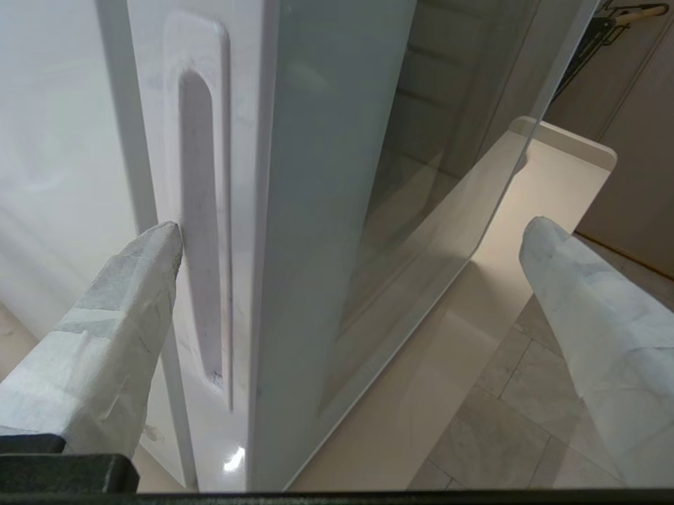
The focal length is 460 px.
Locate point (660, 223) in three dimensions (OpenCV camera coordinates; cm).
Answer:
(119.8, -10.8, 174.6)

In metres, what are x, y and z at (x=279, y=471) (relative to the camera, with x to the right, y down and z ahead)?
(-0.034, 0.127, 0.261)

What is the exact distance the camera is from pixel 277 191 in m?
0.125

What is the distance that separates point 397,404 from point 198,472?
0.181 meters

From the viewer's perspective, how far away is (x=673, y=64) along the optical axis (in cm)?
150.7

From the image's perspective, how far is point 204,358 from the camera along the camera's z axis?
184mm

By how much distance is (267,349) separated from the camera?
167mm

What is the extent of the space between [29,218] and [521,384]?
1.579 m

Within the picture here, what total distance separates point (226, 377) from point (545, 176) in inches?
26.30

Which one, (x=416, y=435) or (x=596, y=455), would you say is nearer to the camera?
(x=416, y=435)

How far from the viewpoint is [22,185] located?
0.668ft

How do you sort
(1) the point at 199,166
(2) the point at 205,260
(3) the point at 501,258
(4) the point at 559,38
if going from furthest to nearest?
(3) the point at 501,258 → (4) the point at 559,38 → (2) the point at 205,260 → (1) the point at 199,166

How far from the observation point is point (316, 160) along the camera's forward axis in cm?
13.8

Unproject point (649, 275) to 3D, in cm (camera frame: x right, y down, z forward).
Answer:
(121.5, 9.2, 183.0)

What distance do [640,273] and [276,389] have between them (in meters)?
2.033

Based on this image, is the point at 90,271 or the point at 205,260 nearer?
the point at 205,260

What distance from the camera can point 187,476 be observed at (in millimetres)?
278

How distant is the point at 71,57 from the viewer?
5.07 inches

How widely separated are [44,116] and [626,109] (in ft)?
6.228

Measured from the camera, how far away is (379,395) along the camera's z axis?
0.394m

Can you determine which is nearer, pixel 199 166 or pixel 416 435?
pixel 199 166

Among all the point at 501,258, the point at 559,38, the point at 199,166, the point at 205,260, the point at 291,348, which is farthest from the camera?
the point at 501,258
